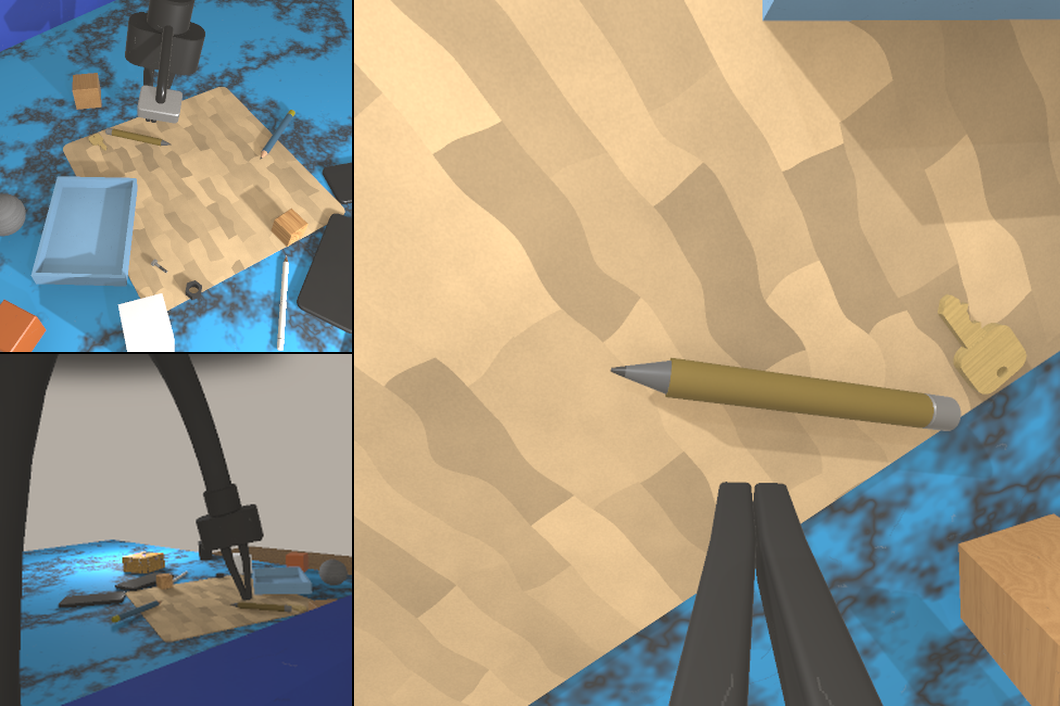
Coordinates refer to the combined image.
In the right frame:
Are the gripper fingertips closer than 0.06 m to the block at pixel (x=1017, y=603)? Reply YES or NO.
NO.

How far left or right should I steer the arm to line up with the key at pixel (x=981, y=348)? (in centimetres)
Right by 7.7 cm.

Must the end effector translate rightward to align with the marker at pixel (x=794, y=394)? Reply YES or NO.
YES.

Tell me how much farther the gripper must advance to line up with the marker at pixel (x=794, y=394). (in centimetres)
2.3 cm.

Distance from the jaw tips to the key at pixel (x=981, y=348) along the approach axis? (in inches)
1.7 in.

